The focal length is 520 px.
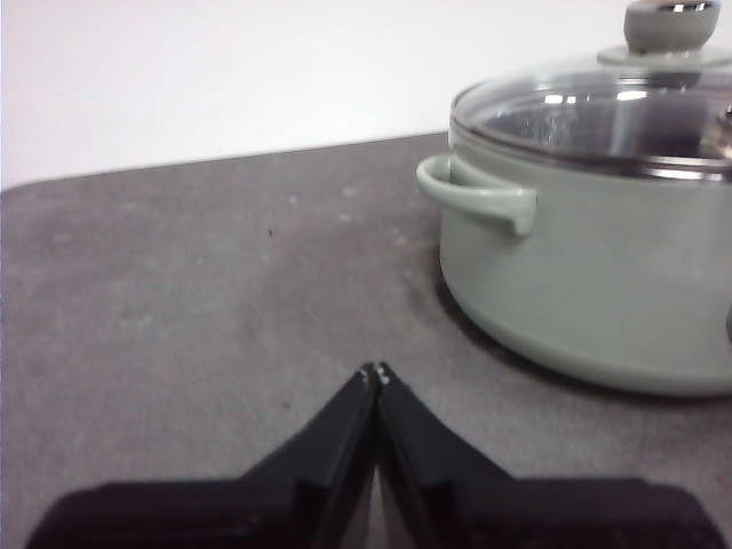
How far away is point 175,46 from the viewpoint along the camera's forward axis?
665mm

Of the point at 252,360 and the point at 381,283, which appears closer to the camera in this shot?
the point at 252,360

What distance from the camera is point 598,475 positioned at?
0.819ft

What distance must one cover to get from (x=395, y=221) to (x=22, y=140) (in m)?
0.51

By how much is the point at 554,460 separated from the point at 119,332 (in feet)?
0.99

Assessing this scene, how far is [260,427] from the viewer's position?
0.29 meters

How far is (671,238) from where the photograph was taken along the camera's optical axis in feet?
0.73

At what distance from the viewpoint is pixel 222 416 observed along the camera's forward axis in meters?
0.30

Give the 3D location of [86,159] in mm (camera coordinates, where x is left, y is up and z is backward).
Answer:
(388, 156, -703)

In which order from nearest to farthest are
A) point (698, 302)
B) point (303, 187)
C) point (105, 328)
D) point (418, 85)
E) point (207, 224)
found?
point (698, 302)
point (105, 328)
point (207, 224)
point (303, 187)
point (418, 85)

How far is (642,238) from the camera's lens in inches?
8.99

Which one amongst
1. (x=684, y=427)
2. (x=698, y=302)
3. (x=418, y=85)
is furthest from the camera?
(x=418, y=85)

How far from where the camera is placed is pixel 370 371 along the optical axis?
123 millimetres

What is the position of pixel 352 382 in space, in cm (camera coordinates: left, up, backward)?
(0.5, -2.4, -11.7)

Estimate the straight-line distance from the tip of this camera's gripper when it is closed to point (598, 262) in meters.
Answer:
0.15

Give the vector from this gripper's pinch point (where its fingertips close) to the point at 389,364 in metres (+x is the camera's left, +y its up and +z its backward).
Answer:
(-0.010, -0.030, -0.197)

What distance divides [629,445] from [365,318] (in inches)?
7.24

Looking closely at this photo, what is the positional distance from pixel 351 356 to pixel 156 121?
527 millimetres

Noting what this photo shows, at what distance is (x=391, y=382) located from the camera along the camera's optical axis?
11.6 cm

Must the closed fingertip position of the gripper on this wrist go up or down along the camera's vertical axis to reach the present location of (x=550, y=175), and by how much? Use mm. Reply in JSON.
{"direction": "up", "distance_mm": 73}

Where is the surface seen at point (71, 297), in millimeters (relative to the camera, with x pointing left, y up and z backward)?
(246, -19, -423)

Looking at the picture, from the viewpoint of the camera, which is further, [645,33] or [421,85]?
[421,85]

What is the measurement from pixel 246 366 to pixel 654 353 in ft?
0.77

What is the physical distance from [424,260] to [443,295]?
0.06 meters

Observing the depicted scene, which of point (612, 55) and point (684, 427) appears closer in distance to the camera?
point (684, 427)

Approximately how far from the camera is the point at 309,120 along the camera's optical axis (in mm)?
755

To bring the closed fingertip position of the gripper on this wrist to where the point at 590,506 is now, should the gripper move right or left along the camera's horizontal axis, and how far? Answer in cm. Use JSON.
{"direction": "right", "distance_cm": 2.2}
